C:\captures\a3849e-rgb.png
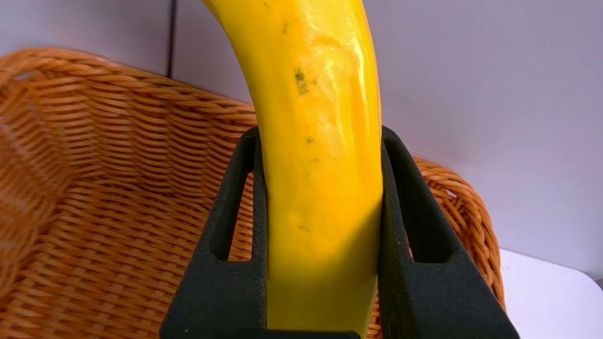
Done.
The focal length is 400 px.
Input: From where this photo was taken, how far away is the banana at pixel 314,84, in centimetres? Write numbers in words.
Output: eight centimetres
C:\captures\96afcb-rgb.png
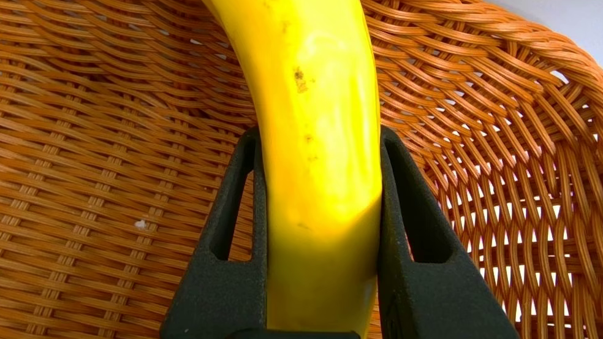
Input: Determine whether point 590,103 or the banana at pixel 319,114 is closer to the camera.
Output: the banana at pixel 319,114
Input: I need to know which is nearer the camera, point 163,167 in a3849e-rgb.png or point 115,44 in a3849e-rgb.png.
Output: point 115,44 in a3849e-rgb.png
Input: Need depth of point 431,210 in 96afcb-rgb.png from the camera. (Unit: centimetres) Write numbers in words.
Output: nine centimetres
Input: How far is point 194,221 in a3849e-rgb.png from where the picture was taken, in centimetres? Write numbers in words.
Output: twenty-seven centimetres
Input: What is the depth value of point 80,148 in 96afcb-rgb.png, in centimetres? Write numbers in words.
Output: sixteen centimetres
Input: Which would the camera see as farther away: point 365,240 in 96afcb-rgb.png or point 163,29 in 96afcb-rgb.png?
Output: point 163,29 in 96afcb-rgb.png
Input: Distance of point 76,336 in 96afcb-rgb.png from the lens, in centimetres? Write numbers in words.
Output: fourteen centimetres
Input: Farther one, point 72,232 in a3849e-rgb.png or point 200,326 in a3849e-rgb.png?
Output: point 72,232 in a3849e-rgb.png
